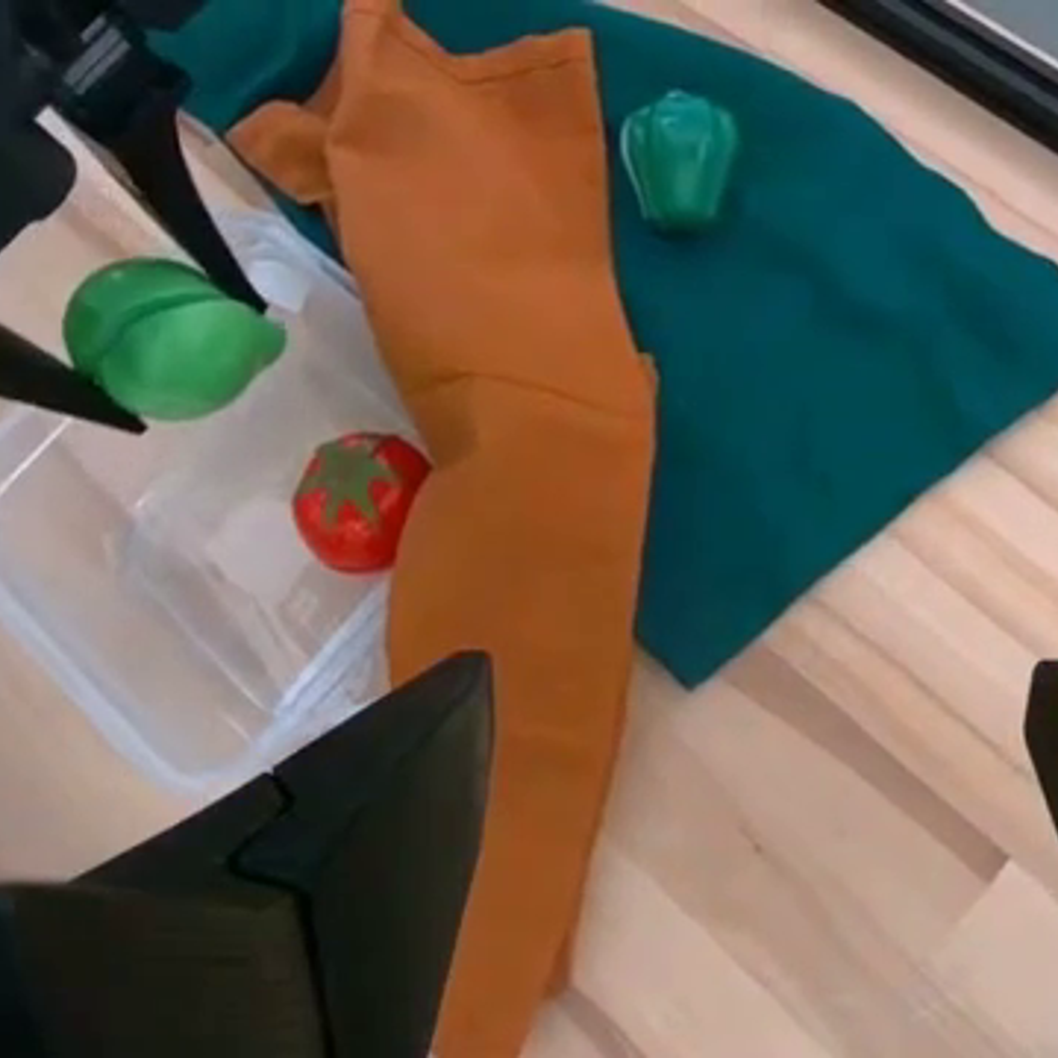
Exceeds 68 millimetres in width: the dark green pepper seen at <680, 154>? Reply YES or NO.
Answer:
NO
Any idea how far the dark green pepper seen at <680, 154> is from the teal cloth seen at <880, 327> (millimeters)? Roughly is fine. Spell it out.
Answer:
one hundred eight millimetres
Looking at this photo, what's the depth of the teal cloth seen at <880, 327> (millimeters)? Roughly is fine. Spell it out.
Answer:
three hundred ninety-five millimetres
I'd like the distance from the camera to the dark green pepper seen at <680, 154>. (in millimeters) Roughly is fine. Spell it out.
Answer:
three hundred eighty-seven millimetres
